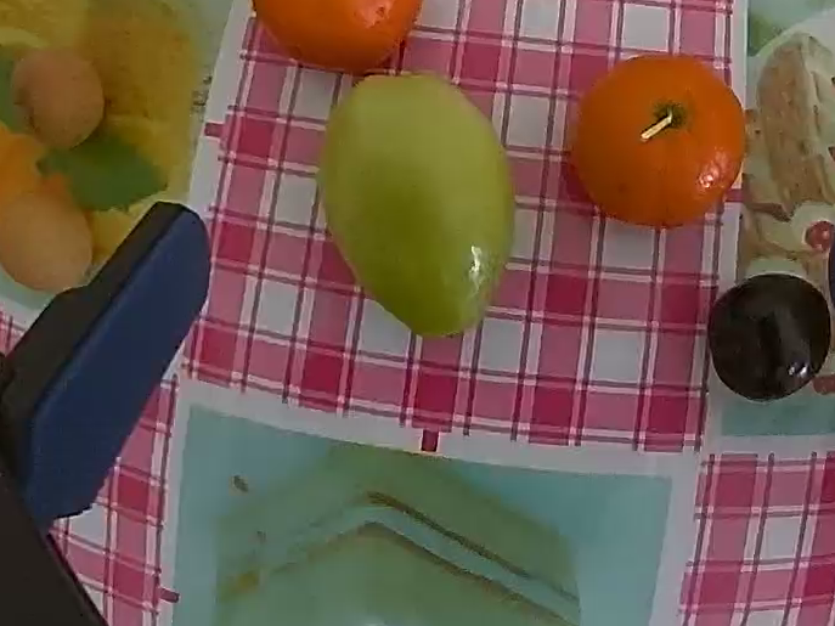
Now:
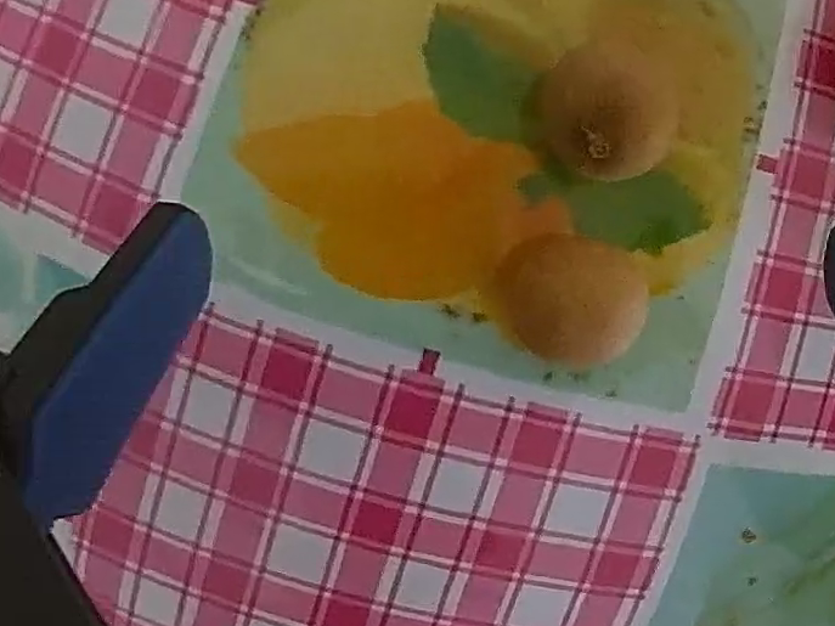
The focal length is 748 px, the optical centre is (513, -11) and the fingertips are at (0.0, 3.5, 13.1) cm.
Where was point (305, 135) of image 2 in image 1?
out of view
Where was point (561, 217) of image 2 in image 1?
[61, 187]
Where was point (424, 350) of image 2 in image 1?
out of view
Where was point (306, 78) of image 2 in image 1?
out of view
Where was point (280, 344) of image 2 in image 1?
out of view
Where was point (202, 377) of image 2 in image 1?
out of view
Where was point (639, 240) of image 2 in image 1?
[114, 201]
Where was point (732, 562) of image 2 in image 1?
[233, 510]
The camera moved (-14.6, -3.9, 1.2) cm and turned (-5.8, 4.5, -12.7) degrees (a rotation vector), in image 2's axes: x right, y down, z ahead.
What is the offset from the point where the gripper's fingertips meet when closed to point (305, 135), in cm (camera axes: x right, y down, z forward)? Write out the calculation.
In image 1: out of view, so can't triangulate
Depth by eye ≈ 14.1 cm
Right of the camera ≈ -4.1 cm
Down from the camera ≈ 2.9 cm
Offset = (right, down, depth) − fingertips = (-4.1, 2.9, 14.1) − (0.0, 3.5, 13.1) = (-4.1, -0.6, 1.0) cm
Would closing now pinch that exact spot? maybe
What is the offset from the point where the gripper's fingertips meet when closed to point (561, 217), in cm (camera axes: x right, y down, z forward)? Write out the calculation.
In image 1: (61, 187)
Lens distortion: too large to triangulate
Depth by eye ≈ 14.4 cm
Right of the camera = (x − centre x) × depth / focal length = (561 − 513) × 14.4 / 748 = 0.9 cm
Down from the camera = (y − centre y) × depth / focal length = (217 − (-11)) × 14.4 / 748 = 4.4 cm
Offset = (right, down, depth) − fingertips = (0.9, 4.4, 14.4) − (0.0, 3.5, 13.1) = (0.9, 0.9, 1.3) cm
Would closing now pinch that exact spot? maybe
